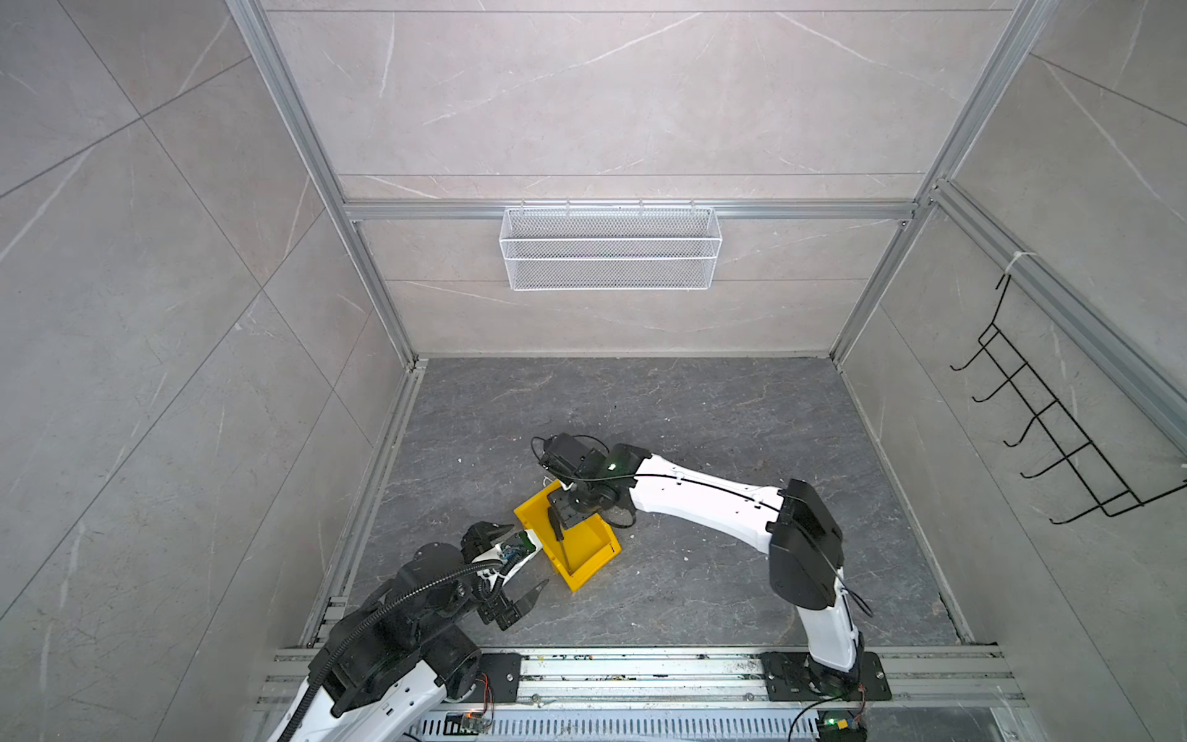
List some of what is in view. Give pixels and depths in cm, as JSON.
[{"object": "white wire mesh basket", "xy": [680, 245], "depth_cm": 92.5}]
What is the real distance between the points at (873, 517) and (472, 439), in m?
0.894
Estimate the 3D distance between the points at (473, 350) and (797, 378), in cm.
88.6
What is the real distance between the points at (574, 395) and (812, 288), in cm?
64.9
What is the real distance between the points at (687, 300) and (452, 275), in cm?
57.7
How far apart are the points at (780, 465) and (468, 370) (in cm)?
81.7
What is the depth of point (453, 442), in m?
1.061
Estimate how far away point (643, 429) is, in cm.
108.5
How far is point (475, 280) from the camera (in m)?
1.088
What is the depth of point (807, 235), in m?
1.005
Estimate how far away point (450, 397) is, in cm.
114.4
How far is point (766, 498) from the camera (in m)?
0.509
